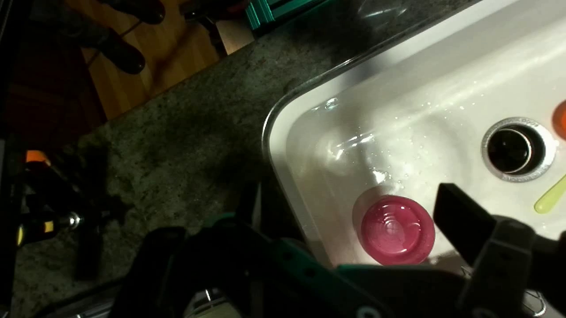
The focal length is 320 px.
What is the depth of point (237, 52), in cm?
43.3
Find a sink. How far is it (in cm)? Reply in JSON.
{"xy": [447, 143], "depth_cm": 58.2}
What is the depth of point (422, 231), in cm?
56.9
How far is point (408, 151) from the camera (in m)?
0.592
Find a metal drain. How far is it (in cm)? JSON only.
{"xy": [543, 155], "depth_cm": 55.5}
